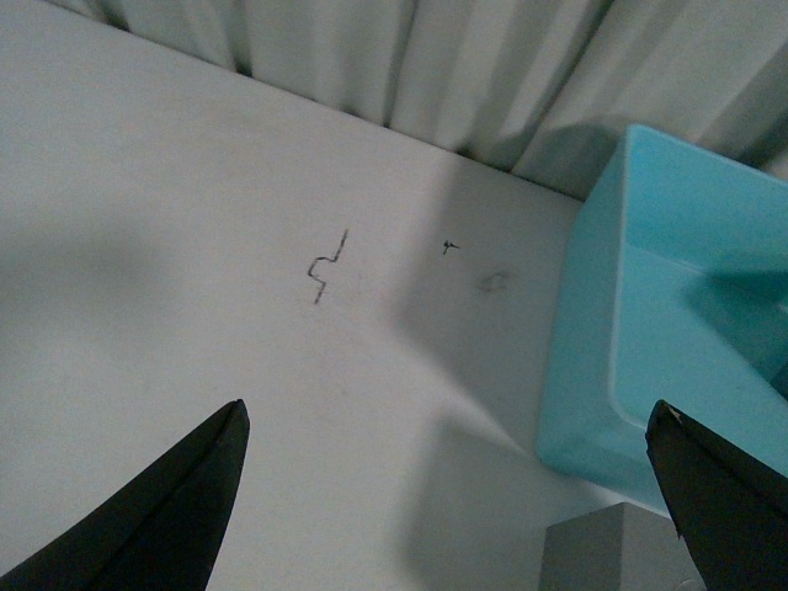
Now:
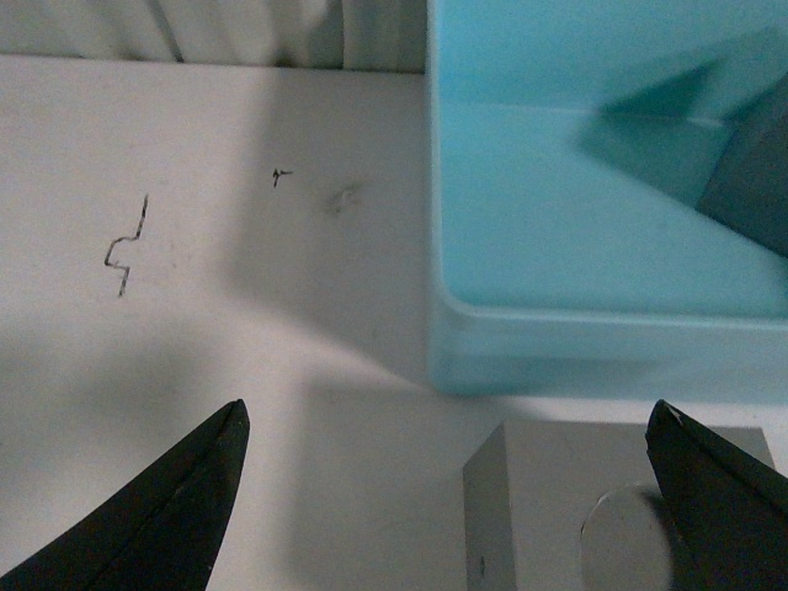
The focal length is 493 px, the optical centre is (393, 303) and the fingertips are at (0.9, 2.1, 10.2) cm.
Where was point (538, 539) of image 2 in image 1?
out of view
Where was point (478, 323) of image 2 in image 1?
[627, 428]
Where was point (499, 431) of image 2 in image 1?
[615, 510]
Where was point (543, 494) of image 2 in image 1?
[645, 566]
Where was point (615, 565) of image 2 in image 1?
out of view
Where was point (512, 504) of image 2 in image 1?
[621, 564]
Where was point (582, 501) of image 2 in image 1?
[670, 579]
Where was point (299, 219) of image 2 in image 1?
[458, 288]
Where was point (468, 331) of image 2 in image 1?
[615, 431]
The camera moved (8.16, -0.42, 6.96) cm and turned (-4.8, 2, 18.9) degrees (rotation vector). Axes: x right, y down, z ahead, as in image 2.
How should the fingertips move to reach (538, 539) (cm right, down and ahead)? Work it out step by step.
Match in image 1: out of view, so can't triangulate
Depth by eye ≈ 14.2 cm
Right of the camera = (x − centre x) × depth / focal length = (538 − 393) × 14.2 / 493 = 4.2 cm
Down from the camera = (y − centre y) × depth / focal length = (539 − 303) × 14.2 / 493 = 6.8 cm
Offset = (right, down, depth) − fingertips = (4.2, 6.8, 14.2) − (0.9, 2.1, 10.2) = (3.3, 4.7, 4.0) cm
Between the fingers? no
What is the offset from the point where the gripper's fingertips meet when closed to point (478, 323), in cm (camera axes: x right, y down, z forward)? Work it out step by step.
Match in image 1: (627, 428)
Lens distortion: small
With the camera's turn undone = (627, 428) rotated by (4.8, -2, -18.9) degrees = (624, 307)
Disparity in x = 624 − 478 = 146 px
Pixels from centre = 624 − 393 = 231 px
Depth = (focal length × move right − pixels from centre × move ahead) / disparity = (493 × 8.16 − 231 × 6.96) / 146 = (4022.88 − 1607.76) / 146 = 2415.12 / 146 = 16.5 cm
Right of the camera = (x − centre x) × depth / focal length = (478 − 393) × 16.5 / 493 = 2.8 cm
Down from the camera = (y − centre y) × depth / focal length = (323 − 303) × 16.5 / 493 = 0.7 cm
Offset = (right, down, depth) − fingertips = (2.8, 0.7, 16.5) − (0.9, 2.1, 10.2) = (1.9, -1.4, 6.3) cm
Between the fingers? no
